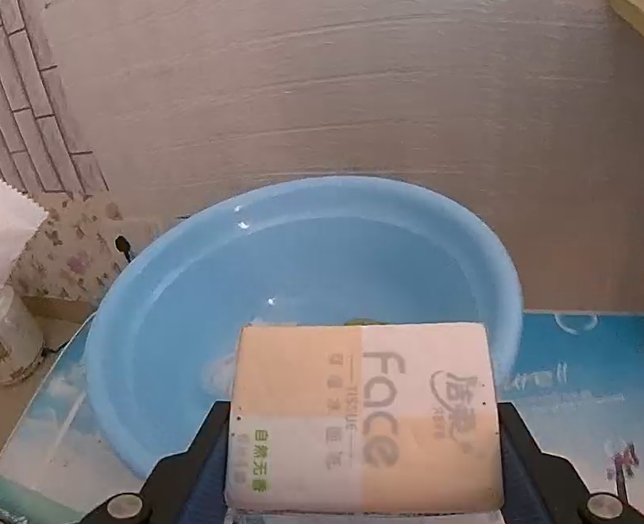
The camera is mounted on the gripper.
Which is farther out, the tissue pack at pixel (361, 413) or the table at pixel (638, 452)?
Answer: table
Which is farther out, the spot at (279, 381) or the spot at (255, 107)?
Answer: spot at (255, 107)
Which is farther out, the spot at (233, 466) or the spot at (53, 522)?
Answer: spot at (53, 522)
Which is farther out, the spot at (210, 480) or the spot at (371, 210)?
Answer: spot at (371, 210)
